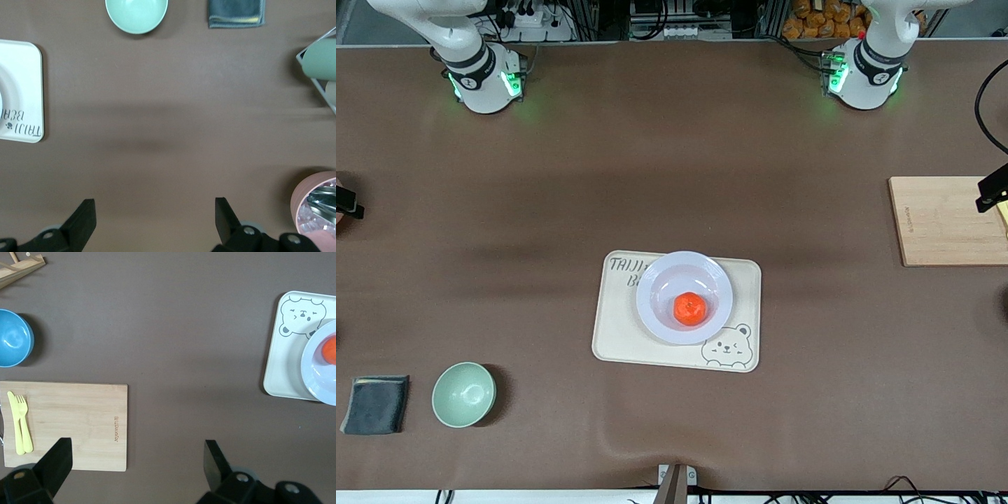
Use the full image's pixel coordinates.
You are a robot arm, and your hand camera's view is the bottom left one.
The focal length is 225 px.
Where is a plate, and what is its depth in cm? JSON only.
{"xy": [319, 378], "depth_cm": 58.1}
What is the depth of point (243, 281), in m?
0.553
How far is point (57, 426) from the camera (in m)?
0.588
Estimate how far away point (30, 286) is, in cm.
55.5
